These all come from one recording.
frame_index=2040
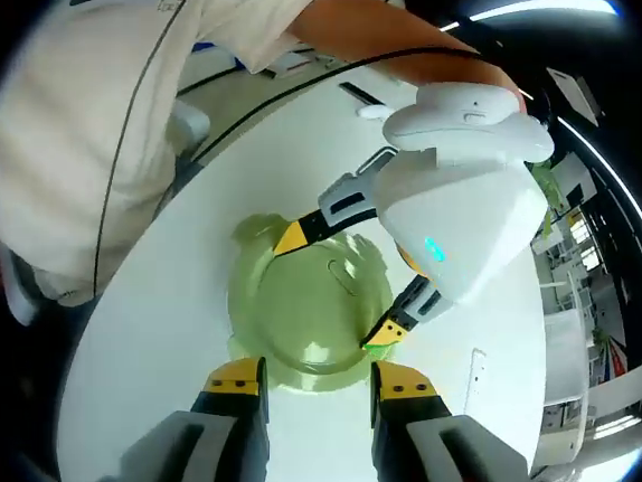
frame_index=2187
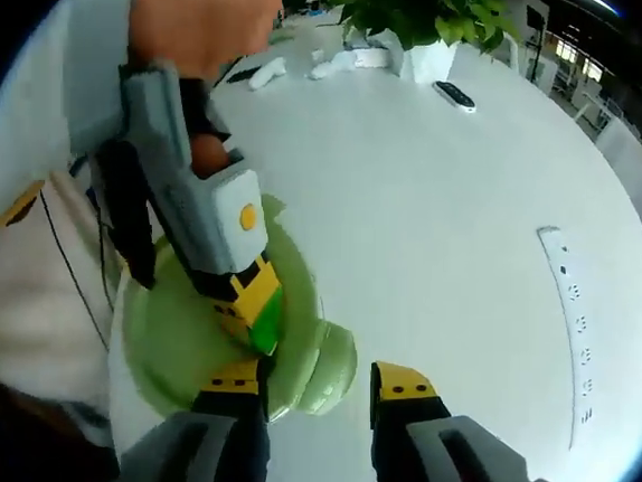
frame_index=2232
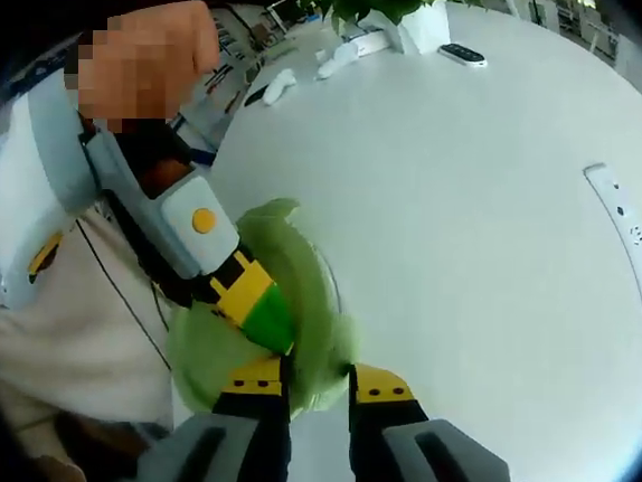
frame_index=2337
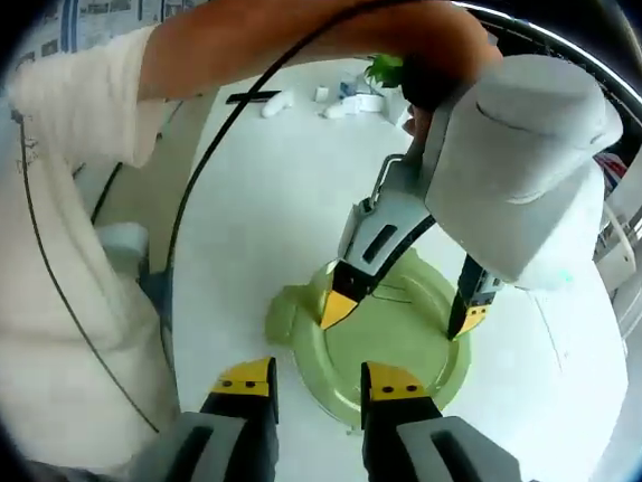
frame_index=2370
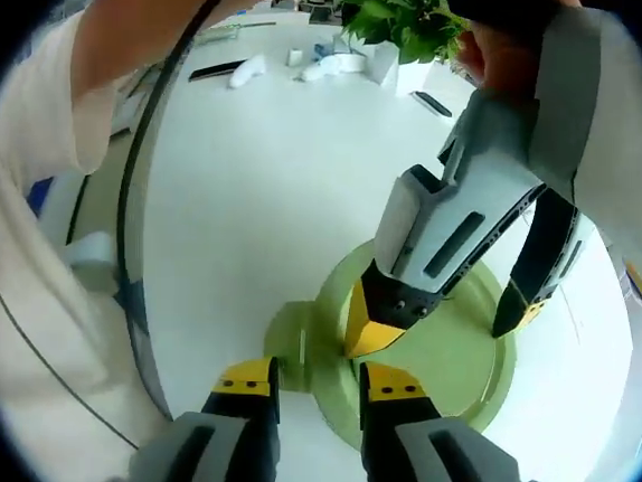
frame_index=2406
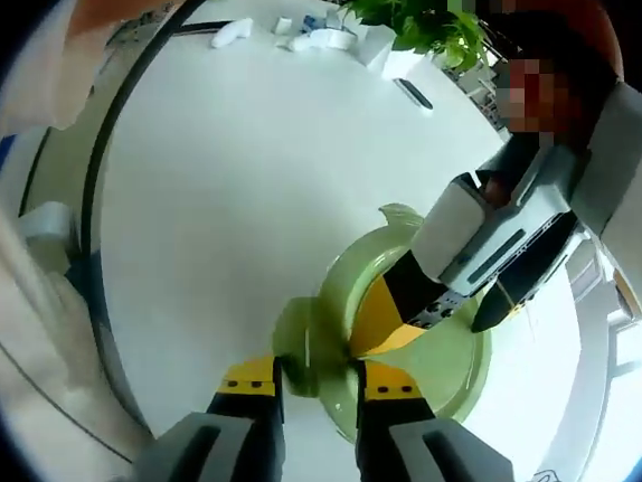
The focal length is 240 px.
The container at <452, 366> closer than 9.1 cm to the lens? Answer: nope
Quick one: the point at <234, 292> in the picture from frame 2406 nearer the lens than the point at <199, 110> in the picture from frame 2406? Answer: yep
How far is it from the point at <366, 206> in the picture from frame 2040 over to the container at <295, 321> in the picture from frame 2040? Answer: Just about 11.2 cm.
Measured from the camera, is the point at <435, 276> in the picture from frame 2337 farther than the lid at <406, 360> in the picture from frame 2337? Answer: yep
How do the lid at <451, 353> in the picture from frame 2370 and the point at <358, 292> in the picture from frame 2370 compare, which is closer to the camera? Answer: The point at <358, 292> in the picture from frame 2370 is in front.
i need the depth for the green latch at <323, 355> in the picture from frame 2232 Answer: Around 10.2 cm.
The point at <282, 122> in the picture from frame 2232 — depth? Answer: The point at <282, 122> in the picture from frame 2232 sits about 42.9 cm away.
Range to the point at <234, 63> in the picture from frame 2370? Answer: 47.6 cm from the camera.
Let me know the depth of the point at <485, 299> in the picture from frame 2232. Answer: That's 14.1 cm.
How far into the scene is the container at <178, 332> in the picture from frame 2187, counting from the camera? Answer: The depth is 13.1 cm.
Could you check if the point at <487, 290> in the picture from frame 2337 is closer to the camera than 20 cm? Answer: yep
